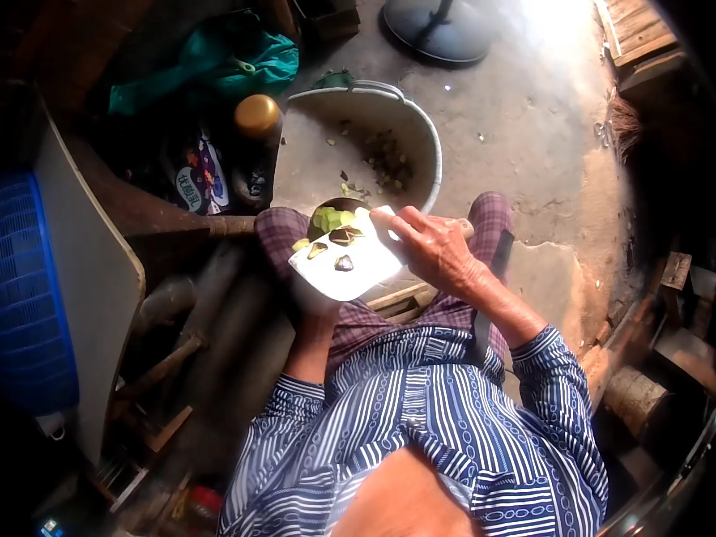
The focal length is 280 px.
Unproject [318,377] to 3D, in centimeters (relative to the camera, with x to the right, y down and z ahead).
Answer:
(-5.5, 15.6, 36.8)

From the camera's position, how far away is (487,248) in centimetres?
49.3

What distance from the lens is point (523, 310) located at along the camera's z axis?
11.87 inches

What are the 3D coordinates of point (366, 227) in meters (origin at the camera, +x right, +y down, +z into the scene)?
(0.010, -0.048, 0.321)

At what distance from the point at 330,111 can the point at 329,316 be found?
61.1cm

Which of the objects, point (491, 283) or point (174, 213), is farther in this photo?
point (174, 213)

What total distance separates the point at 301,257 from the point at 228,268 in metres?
0.700

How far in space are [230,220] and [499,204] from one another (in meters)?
0.563

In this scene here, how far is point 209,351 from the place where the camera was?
906mm

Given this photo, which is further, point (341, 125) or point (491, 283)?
point (341, 125)

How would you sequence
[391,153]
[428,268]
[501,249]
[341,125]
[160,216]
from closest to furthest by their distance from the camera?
1. [428,268]
2. [160,216]
3. [501,249]
4. [341,125]
5. [391,153]

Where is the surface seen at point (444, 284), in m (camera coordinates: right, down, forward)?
(0.099, 0.018, 0.305)

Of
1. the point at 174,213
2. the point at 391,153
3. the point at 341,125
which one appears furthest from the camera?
the point at 391,153

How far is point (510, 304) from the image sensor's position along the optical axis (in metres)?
0.301

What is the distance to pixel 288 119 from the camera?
0.665 metres

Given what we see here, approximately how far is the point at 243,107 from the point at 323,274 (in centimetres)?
61.9

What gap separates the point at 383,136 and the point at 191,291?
87.3 cm

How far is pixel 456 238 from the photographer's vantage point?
0.301 meters

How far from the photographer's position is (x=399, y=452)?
196mm

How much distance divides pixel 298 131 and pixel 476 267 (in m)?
0.609

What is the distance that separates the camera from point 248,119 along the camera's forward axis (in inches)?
24.62

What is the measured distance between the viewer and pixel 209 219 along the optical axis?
0.456m

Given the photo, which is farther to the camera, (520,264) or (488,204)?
(520,264)
